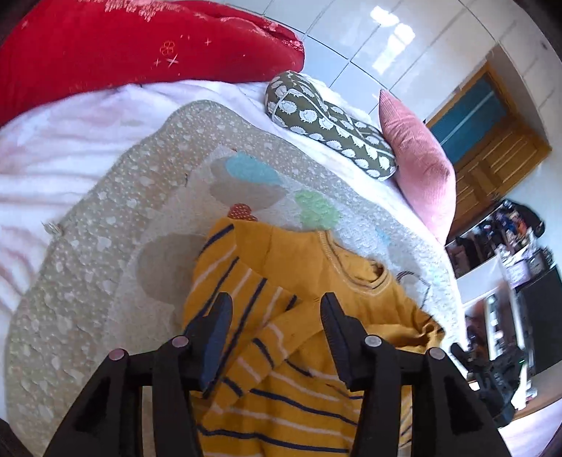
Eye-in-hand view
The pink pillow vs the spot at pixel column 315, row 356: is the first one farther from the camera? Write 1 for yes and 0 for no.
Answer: 1
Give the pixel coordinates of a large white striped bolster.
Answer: Can't see any large white striped bolster
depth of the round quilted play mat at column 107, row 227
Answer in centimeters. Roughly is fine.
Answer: ~18 centimetres
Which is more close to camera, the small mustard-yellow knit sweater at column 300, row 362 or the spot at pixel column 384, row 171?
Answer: The small mustard-yellow knit sweater at column 300, row 362
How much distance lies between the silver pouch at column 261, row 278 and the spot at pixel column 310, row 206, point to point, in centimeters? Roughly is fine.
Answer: Not in view
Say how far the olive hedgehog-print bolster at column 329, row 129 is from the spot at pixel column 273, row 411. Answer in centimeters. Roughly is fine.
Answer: ~54 centimetres
